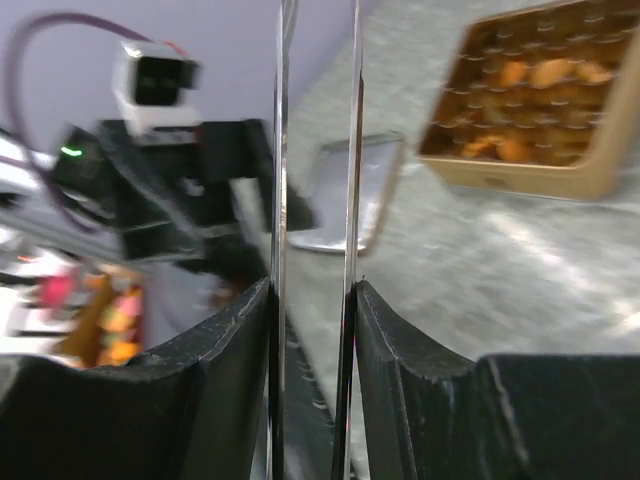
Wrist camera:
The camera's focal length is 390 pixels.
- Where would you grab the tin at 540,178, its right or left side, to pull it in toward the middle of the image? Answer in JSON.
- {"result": "left"}
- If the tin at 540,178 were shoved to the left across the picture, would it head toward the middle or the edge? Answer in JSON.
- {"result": "the middle"}
